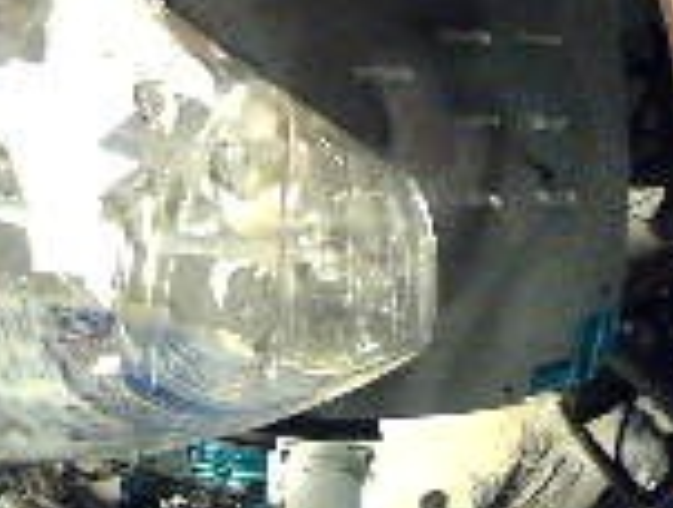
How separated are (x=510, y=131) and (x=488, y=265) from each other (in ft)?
0.374

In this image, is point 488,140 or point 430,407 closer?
point 488,140

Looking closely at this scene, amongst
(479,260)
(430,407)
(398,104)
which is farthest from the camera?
(430,407)

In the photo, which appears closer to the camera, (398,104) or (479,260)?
(398,104)

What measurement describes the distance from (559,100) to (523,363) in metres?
0.245

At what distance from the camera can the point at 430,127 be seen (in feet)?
0.841

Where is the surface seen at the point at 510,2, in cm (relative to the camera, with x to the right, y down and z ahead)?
(16.9, -20.4, 22.3)

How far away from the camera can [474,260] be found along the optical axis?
0.287 m

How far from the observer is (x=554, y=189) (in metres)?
0.270

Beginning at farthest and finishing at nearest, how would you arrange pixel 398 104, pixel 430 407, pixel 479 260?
pixel 430 407
pixel 479 260
pixel 398 104

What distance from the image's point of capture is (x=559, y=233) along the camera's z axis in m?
0.281

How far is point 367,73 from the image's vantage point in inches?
9.64

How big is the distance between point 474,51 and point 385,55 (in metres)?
0.079

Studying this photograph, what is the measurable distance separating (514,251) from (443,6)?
0.221m

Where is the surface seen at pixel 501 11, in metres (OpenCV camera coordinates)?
(0.157, -0.195, 0.226)

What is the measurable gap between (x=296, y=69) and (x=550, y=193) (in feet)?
0.816

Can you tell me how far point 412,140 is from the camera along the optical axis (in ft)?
0.852

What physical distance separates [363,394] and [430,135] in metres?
0.240

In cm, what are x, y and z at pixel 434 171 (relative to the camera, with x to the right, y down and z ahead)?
(8.1, -6.3, 26.6)

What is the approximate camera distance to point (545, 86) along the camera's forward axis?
24.5 centimetres

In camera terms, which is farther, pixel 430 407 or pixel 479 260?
pixel 430 407

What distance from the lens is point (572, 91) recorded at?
24.5 cm

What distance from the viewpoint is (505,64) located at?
240 mm
